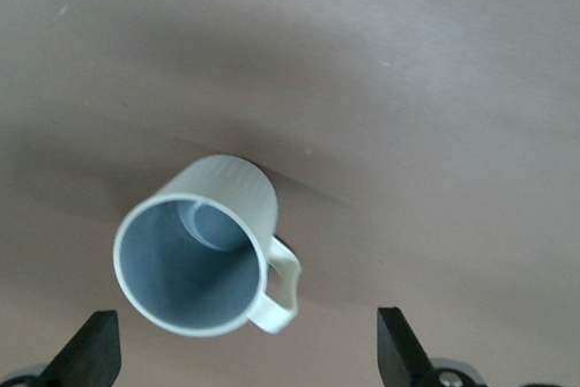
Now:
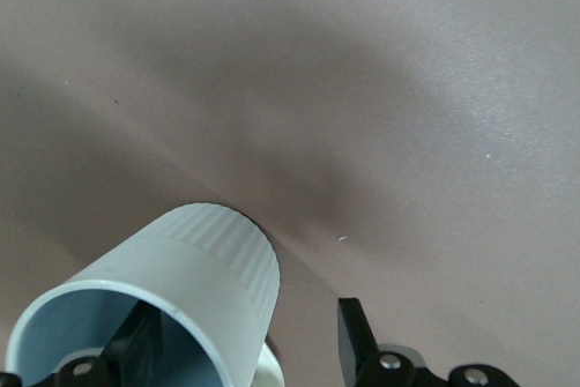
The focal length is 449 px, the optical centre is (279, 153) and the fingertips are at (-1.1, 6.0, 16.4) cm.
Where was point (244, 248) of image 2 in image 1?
[242, 172]
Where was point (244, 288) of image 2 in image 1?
[249, 191]
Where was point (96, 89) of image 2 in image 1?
[108, 101]
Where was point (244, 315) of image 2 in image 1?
[255, 209]
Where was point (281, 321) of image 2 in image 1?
[285, 224]
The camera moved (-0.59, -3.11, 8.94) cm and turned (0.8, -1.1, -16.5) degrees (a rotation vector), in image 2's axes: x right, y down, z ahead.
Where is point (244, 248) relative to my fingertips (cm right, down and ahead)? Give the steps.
Match in image 1: (242, 172)
Lens distortion: small
Corrected for the turn = (242, 172) rotated by (-0.8, 1.1, 16.5) degrees = (246, 168)
Parallax in y = 168 - 248 = -80 px
Pixels from centre = 168 - 153 = 15 px
Depth = (focal length * move down - pixels from centre * move ahead) / parallax = (449 * (-3.11) - 15 * 8.94) / (-80) = (-1396.39 - 134.1) / (-80) = -1530.49 / (-80) = 19.1 cm
Right of the camera = (x - centre x) * depth / focal length = (244 - 279) * 19.1 / 449 = -1.5 cm
Down from the camera = (y - centre y) * depth / focal length = (248 - 153) * 19.1 / 449 = 4.0 cm
From the fingertips = (right, down, depth) - fingertips = (-1.5, 4.0, 19.1) - (-1.1, 6.0, 16.4) = (-0.4, -2.0, 2.7) cm
Would closing now pinch that exact spot? no
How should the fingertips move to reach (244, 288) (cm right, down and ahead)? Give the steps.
Match in image 1: (249, 191)
Lens distortion: small
Corrected for the turn = (249, 191) rotated by (-0.8, 1.1, 16.5) degrees = (247, 188)
Parallax in y = 188 - 288 = -100 px
Pixels from centre = 188 - 153 = 35 px
Depth = (focal length * move down - pixels from centre * move ahead) / parallax = (449 * (-3.11) - 35 * 8.94) / (-100) = (-1396.39 - 312.9) / (-100) = -1709.29 / (-100) = 17.1 cm
Right of the camera = (x - centre x) * depth / focal length = (244 - 279) * 17.1 / 449 = -1.3 cm
Down from the camera = (y - centre y) * depth / focal length = (288 - 153) * 17.1 / 449 = 5.1 cm
From the fingertips = (right, down, depth) - fingertips = (-1.3, 5.1, 17.1) - (-1.1, 6.0, 16.4) = (-0.2, -0.9, 0.7) cm
Would closing now pinch that exact spot? maybe
